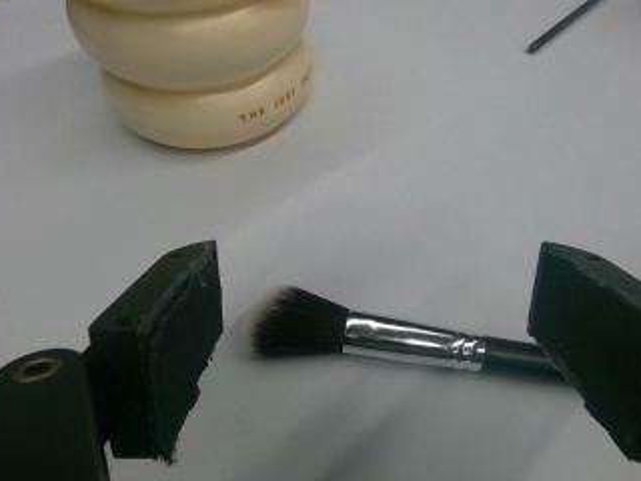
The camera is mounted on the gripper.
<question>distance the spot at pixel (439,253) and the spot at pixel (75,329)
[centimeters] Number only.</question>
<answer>14.3</answer>
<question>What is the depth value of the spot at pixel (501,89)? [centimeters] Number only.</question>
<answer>24.7</answer>
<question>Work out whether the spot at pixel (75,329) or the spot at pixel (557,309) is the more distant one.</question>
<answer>spot at pixel (75,329)</answer>
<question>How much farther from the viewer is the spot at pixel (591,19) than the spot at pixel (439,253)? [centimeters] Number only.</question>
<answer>11.5</answer>
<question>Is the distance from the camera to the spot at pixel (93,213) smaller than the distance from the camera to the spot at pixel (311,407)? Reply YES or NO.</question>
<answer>NO</answer>
